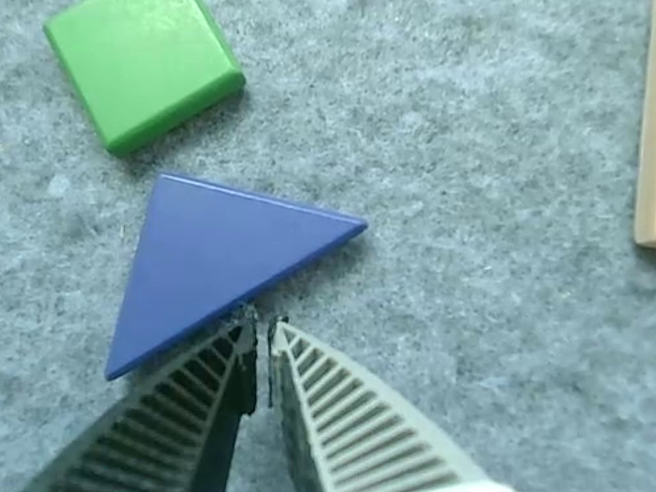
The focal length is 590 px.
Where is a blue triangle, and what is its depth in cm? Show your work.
Pixel: (217, 242)
Edges: (161, 175), (237, 302)
Size in pixels = √((237 - 161)² + (302 - 175)²) = 148 px
True size ≈ 3.3 cm
Depth = focal length × true size / size in pixels = 590 × 3.3 / 148 = 13.2 cm
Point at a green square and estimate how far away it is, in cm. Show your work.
Pixel: (147, 58)
Edges: (79, 91), (211, 16)
Size in pixels = √((211 - 79)² + (91 - 16)²) = 152 px
True size ≈ 3.4 cm
Depth = focal length × true size / size in pixels = 590 × 3.4 / 152 = 13.2 cm
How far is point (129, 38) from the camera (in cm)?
13.5
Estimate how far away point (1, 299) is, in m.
0.140
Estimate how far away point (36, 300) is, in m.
0.140
